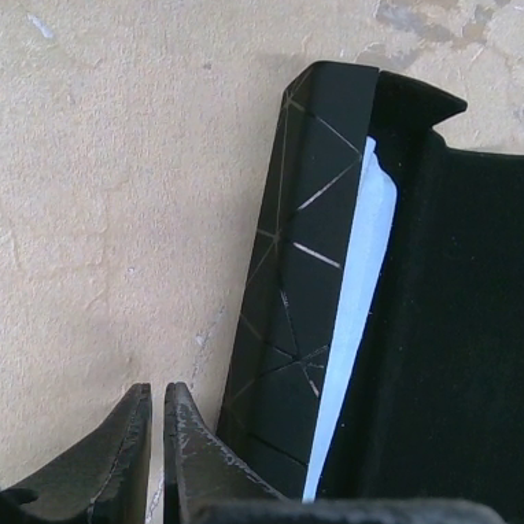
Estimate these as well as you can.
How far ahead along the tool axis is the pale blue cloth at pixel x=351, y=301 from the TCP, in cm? 4.4 cm
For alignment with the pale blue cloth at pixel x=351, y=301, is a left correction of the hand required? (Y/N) N
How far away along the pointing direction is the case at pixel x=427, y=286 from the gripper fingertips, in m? 0.048 m
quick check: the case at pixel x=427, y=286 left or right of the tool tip right
